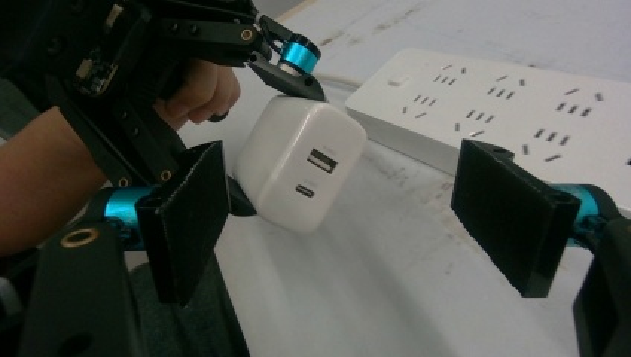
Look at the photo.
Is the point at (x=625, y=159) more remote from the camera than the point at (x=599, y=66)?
no

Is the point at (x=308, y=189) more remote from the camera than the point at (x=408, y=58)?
no

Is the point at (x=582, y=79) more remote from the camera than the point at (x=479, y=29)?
no

